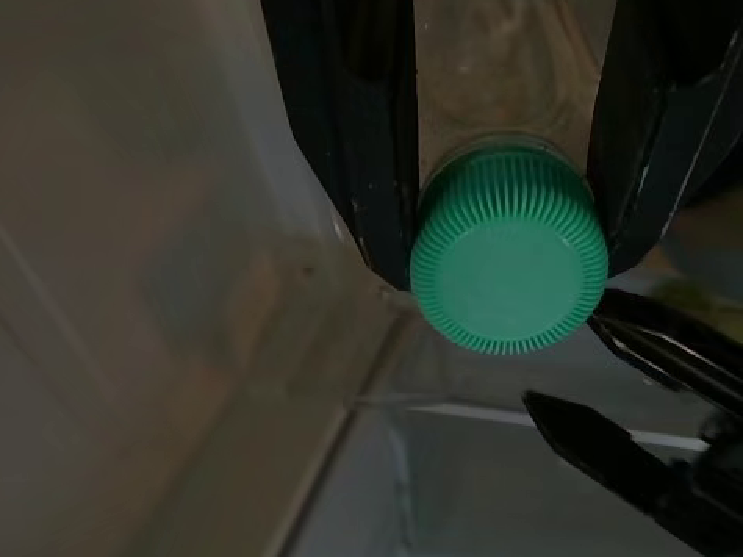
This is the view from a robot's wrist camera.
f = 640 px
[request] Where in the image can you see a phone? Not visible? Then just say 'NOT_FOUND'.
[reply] NOT_FOUND
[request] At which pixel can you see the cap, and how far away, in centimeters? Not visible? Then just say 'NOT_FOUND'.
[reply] (x=509, y=266), 9.0 cm
